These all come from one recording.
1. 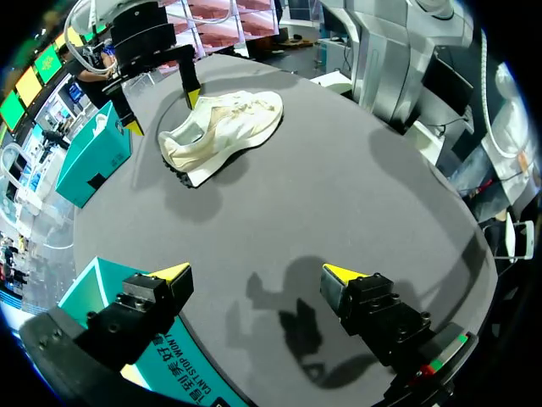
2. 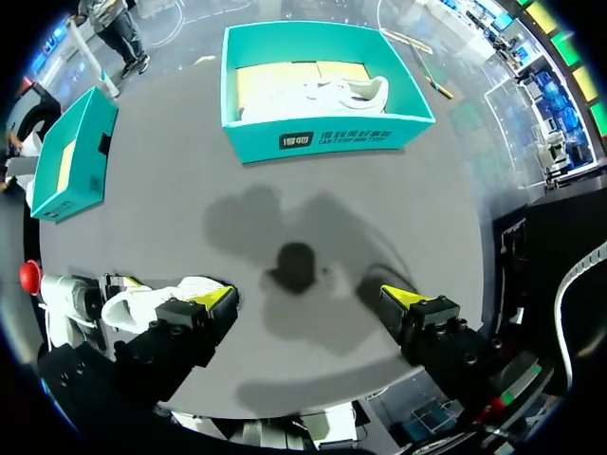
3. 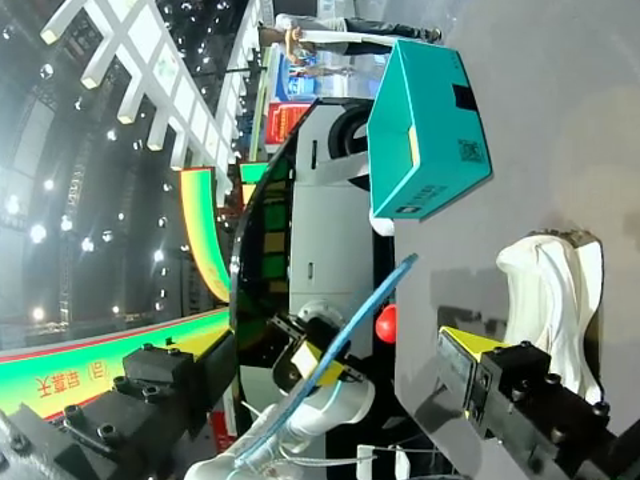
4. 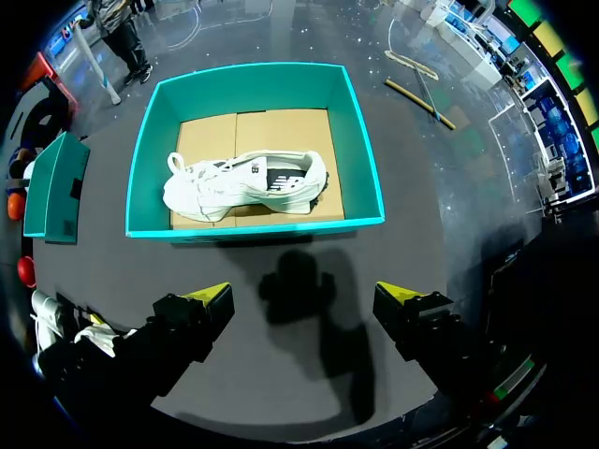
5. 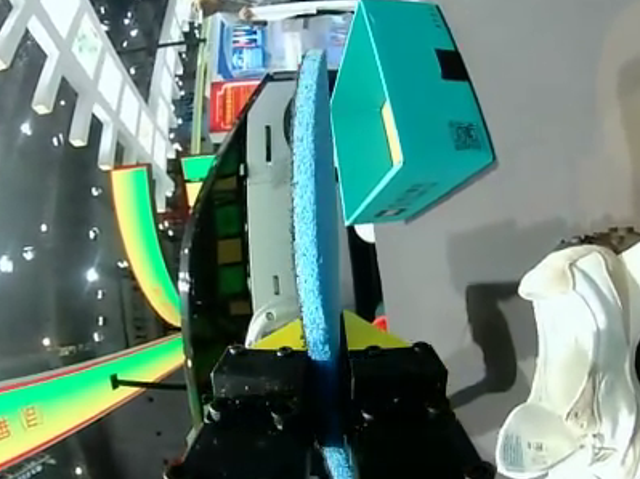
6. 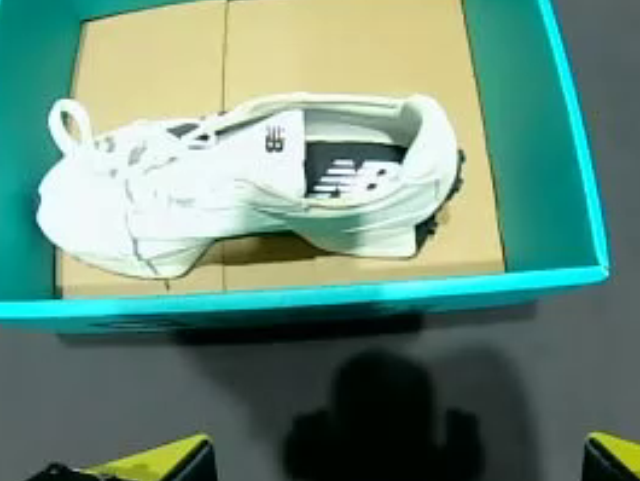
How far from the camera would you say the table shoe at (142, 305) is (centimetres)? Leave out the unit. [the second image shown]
27.7
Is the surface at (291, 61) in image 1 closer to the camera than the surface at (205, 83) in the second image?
no
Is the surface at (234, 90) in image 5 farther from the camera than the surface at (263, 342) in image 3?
yes
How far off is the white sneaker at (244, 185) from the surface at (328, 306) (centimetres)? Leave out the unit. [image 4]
26.8
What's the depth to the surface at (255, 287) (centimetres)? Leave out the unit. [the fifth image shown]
251.5
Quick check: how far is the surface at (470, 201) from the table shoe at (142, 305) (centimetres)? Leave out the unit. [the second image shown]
87.1
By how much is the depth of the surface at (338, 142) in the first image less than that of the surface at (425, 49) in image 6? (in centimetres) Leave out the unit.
6.4
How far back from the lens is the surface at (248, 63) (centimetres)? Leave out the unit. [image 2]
37.7
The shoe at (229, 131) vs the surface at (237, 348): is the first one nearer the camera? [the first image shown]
no
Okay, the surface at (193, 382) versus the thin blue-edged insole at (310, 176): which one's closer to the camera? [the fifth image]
thin blue-edged insole at (310, 176)
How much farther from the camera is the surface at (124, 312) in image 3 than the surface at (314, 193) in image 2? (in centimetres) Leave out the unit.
457.9
